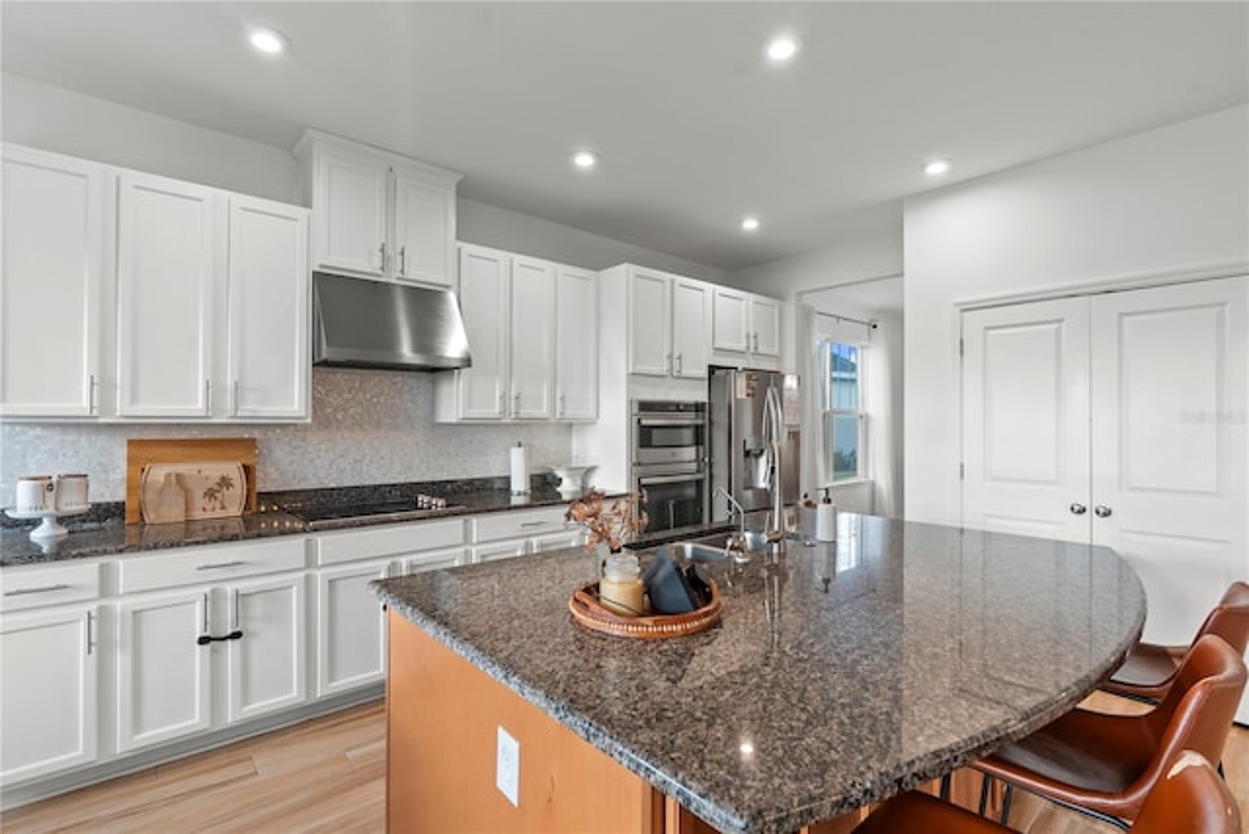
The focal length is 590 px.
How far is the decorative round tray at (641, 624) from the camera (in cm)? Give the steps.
Opposite edges: (568, 609), (723, 606)
Physical size ≈ 31.6 cm
Apparent size = √((723 - 568)² + (609 - 606)²) = 155 px
Distance = focal length × physical size / apparent size = 590 × 31.6 / 155 = 120.3 cm
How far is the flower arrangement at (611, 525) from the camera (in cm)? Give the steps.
Opposite edges: (564, 519), (648, 519)
Physical size ≈ 19.7 cm
Apparent size = 648 - 564 = 84 px
Distance = focal length × physical size / apparent size = 590 × 19.7 / 84 = 138.4 cm
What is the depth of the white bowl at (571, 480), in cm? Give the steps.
Opposite edges: (552, 470), (595, 470)
Physical size ≈ 27.6 cm
Apparent size = 595 - 552 = 43 px
Distance = focal length × physical size / apparent size = 590 × 27.6 / 43 = 378.7 cm
